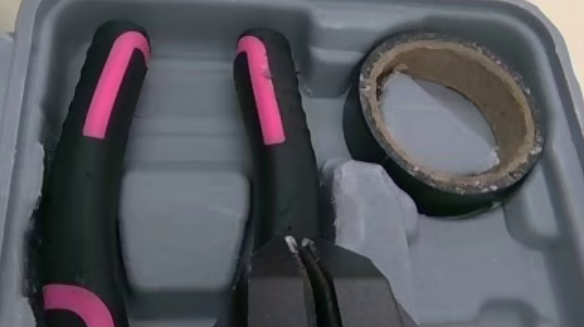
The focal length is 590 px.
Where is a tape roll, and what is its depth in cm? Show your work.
Location: (465, 66)
Edge pixels: (366, 58), (518, 182)
Size in the image = √((518 - 366)² + (182 - 58)²) = 196 px
Real size ≈ 4.2 cm
Depth = focal length · real size / size in the image = 590 · 4.2 / 196 = 12.6 cm
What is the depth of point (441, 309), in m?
0.120
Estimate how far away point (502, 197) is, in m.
0.127
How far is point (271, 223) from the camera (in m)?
0.111
